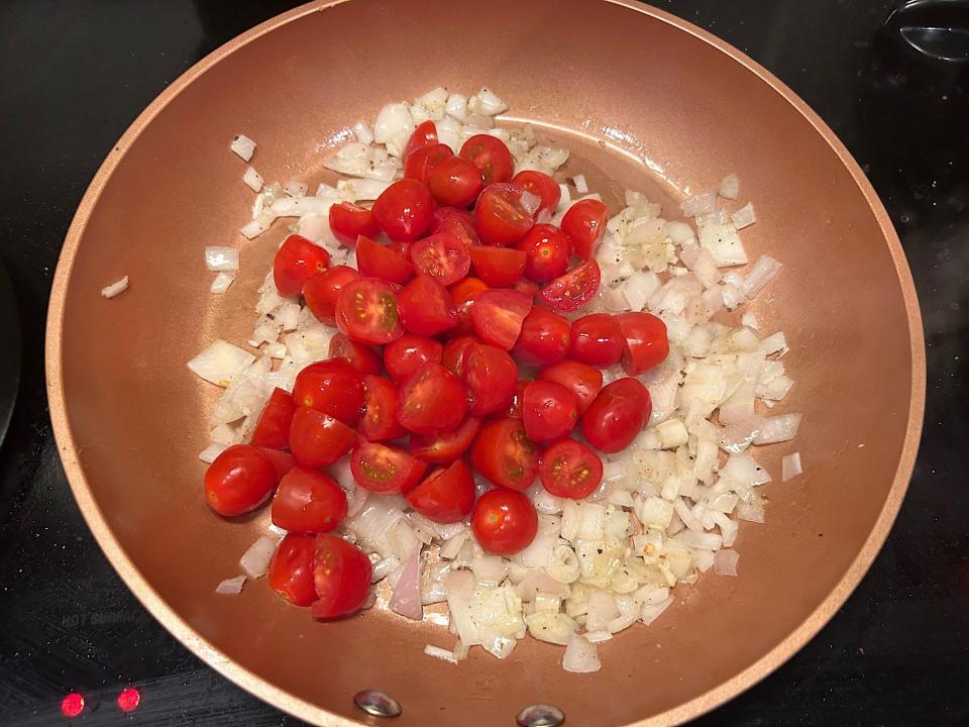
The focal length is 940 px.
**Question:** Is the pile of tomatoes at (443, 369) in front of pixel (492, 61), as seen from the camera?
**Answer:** yes

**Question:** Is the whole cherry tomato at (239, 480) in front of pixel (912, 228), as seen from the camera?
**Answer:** yes

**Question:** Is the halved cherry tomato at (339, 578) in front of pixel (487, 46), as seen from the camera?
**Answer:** yes

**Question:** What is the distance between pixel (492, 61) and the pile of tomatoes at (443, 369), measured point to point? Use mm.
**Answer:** approximately 152 mm

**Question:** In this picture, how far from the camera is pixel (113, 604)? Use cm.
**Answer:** approximately 32.5 cm

